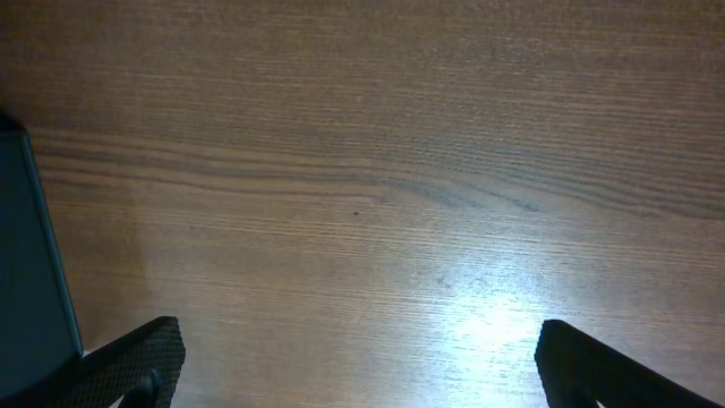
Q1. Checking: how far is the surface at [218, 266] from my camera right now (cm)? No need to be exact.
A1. 26cm

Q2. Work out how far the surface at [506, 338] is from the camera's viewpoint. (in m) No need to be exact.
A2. 0.27m

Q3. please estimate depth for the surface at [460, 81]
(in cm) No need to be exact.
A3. 21cm

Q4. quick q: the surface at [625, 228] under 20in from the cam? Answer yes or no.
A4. Yes

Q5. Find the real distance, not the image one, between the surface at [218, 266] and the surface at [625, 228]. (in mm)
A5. 275mm

